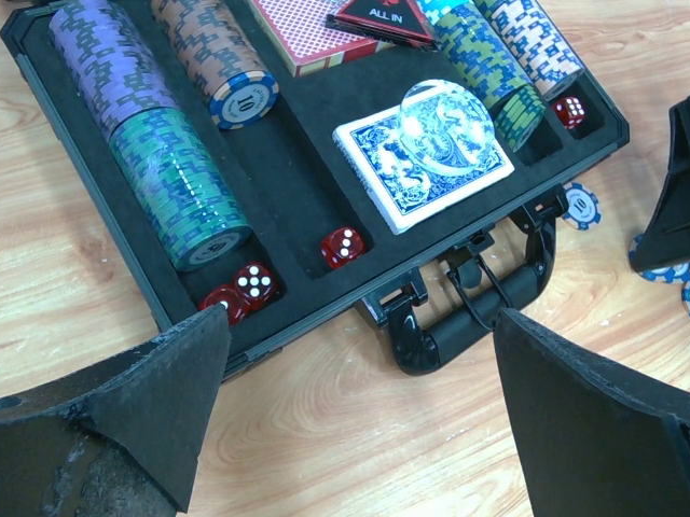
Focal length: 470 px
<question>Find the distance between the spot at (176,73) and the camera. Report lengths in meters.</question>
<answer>0.245 meters</answer>
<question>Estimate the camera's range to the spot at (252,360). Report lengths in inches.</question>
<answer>8.2 inches</answer>
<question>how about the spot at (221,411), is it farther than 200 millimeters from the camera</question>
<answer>yep</answer>
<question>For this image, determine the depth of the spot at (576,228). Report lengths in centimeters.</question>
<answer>34.6 centimeters</answer>
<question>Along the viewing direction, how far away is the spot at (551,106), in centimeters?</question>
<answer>33.2 centimeters</answer>
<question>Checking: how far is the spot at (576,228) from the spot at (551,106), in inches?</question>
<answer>3.7 inches</answer>
